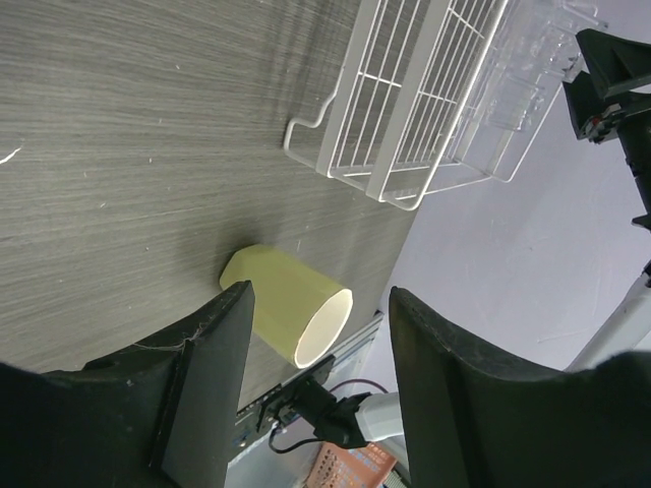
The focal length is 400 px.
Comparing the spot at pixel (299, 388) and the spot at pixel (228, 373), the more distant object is the spot at pixel (299, 388).
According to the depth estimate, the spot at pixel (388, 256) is 765 mm from the camera.
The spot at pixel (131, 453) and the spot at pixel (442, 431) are 58 mm apart.
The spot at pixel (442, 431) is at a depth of 81 mm.
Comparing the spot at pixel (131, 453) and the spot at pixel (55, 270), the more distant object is the spot at pixel (55, 270).
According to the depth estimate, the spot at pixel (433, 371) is 87 mm from the camera.
